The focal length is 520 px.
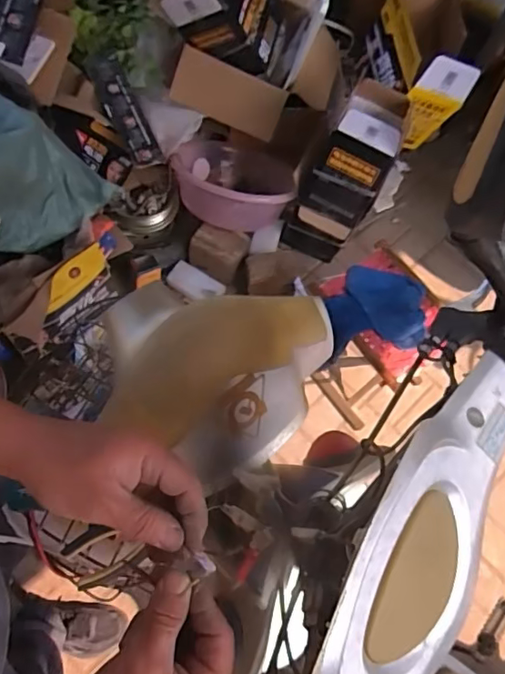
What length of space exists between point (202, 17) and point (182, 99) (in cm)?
23.7

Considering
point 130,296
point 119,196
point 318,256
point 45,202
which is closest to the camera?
point 130,296

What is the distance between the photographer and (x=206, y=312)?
0.52 meters

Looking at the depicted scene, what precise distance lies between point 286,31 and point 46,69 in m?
0.69

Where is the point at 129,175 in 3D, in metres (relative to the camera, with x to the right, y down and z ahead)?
(-0.353, -0.448, 1.518)

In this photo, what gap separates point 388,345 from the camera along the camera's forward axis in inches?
48.75

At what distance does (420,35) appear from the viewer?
1.78m

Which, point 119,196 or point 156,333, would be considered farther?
point 119,196

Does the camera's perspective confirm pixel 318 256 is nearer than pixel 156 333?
No

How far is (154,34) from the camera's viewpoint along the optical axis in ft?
4.92

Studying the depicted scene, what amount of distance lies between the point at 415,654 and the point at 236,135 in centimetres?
151.7

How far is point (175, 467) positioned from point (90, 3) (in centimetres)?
154.5

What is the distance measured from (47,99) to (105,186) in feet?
0.87

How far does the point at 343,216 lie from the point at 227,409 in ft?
3.36

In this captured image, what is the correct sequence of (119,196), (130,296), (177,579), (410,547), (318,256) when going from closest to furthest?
(177,579) → (410,547) → (130,296) → (119,196) → (318,256)

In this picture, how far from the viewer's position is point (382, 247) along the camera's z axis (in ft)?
4.39

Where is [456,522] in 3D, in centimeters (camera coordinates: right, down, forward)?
(13.9, 12.9, 35.6)

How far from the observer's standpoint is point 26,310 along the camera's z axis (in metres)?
1.24

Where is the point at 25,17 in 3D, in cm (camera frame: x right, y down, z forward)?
(-49.9, -68.8, 119.5)

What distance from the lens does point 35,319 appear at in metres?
1.25

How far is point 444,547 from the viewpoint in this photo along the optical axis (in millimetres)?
357

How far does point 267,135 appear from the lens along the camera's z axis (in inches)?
62.08

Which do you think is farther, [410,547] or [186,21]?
[186,21]
